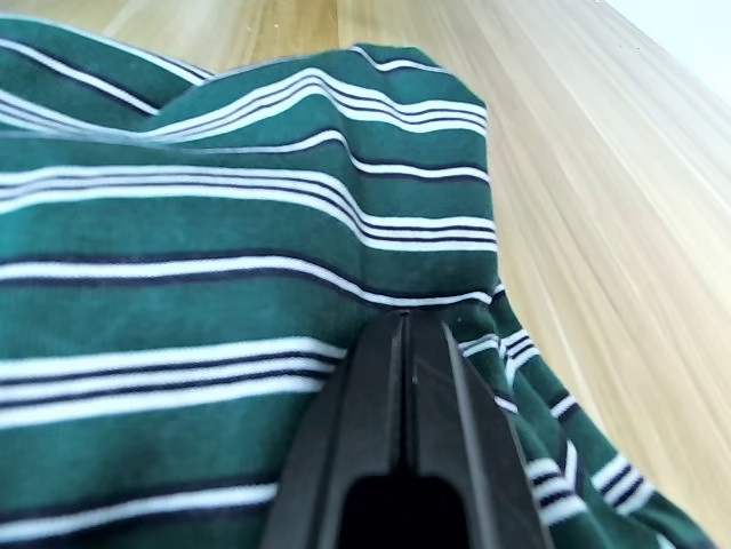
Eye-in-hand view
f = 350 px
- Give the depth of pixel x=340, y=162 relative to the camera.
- 0.108 metres.
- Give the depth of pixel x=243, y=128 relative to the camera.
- 0.110 metres.
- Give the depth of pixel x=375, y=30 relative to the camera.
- 0.237 metres.
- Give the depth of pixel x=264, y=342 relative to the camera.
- 0.078 metres.
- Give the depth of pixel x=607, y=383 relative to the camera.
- 0.128 metres.
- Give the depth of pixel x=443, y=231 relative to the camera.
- 0.116 metres.
